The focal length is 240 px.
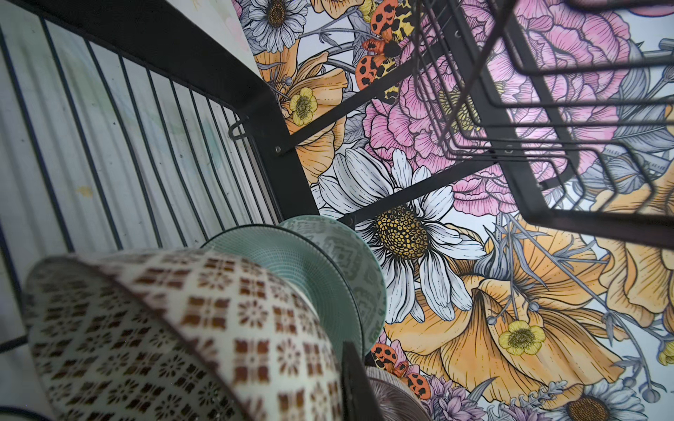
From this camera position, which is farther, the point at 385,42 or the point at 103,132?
the point at 385,42

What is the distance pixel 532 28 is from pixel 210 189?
480 millimetres

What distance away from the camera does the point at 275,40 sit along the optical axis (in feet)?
1.49

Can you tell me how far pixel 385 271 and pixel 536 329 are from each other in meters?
0.25

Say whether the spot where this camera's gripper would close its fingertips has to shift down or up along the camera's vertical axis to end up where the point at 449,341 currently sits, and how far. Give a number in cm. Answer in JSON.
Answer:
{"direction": "down", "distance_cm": 15.1}

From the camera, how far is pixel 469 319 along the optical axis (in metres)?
0.41

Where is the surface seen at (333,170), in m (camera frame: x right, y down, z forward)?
(0.005, -0.094, 0.450)

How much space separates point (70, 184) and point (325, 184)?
35.9 centimetres

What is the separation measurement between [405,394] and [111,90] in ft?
1.00

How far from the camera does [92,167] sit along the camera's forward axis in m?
0.14

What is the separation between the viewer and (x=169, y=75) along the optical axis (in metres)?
0.20

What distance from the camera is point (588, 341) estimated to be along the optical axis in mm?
367

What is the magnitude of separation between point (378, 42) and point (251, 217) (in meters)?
0.36

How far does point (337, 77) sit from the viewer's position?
42.6cm

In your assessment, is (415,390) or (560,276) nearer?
(560,276)

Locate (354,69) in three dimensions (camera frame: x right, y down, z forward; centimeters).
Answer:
(4.3, -25.3, 41.5)

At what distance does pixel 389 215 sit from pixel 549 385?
37.0 centimetres

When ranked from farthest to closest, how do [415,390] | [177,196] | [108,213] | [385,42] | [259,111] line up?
[415,390] → [385,42] → [259,111] → [177,196] → [108,213]

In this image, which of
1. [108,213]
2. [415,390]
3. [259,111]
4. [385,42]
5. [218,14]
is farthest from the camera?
[415,390]

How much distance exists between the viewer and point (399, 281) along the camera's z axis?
0.44m

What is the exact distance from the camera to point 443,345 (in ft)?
1.42

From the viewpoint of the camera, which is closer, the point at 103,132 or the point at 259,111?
the point at 103,132

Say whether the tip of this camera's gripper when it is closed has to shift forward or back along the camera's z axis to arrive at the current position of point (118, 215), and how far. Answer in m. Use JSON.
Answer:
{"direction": "forward", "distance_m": 0.049}

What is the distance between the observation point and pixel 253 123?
268 millimetres

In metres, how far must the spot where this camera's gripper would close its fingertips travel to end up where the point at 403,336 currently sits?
0.41

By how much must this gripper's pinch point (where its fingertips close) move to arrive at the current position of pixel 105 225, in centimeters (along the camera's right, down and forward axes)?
(-12.9, -5.0, 4.2)

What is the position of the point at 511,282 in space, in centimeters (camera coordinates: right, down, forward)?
(29.7, 9.1, 38.6)
